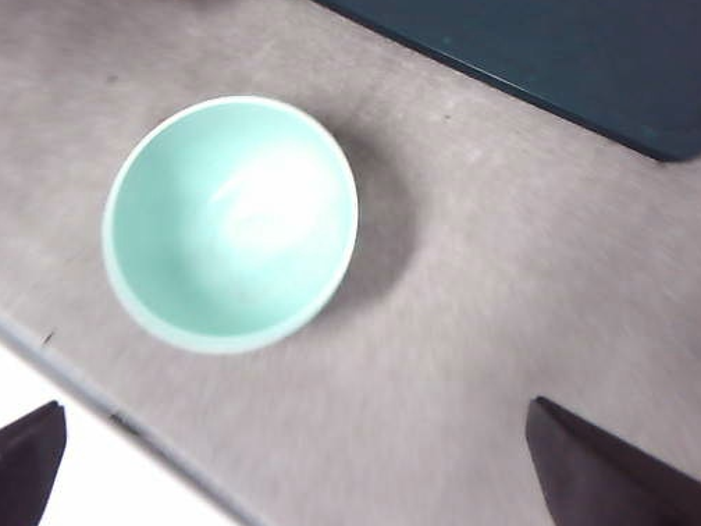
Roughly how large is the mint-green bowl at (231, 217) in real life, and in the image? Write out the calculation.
True span ≈ 11.6 cm
Opposite edges: (230, 98), (230, 352)
Span in pixels = 352 - 98 = 254 px
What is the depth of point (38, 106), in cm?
38.4
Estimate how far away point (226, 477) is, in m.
0.315
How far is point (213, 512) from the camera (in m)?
0.315
